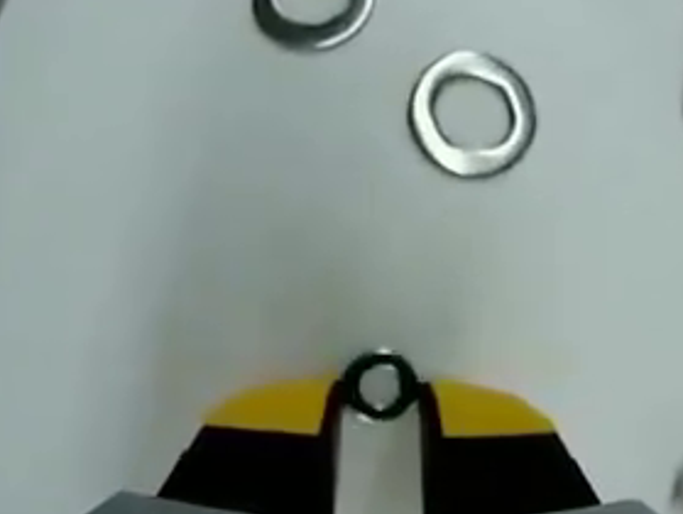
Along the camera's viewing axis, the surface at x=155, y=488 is 13.0 cm out.
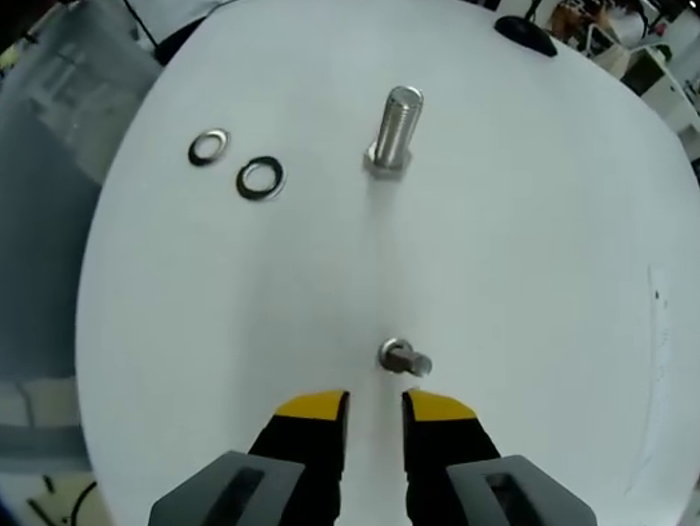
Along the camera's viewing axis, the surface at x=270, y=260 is 16.7 cm out.
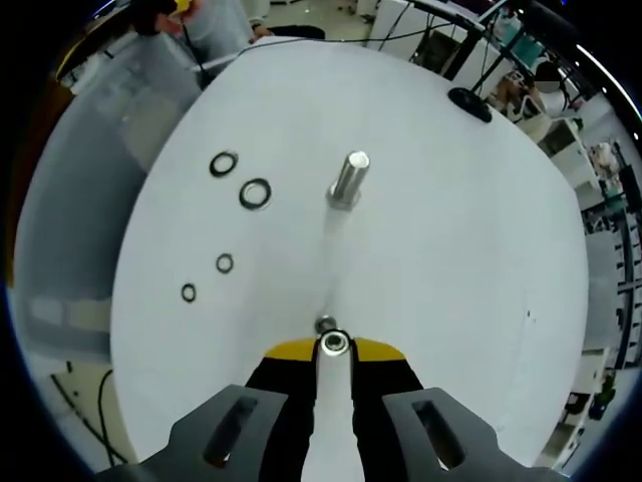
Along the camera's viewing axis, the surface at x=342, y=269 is 19.4 cm out.
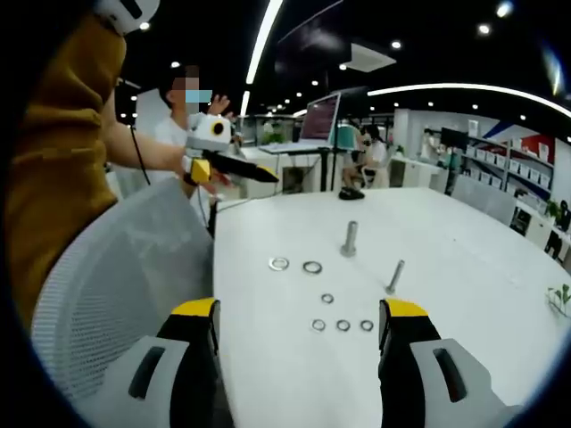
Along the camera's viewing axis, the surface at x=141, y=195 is 23.2 cm out.
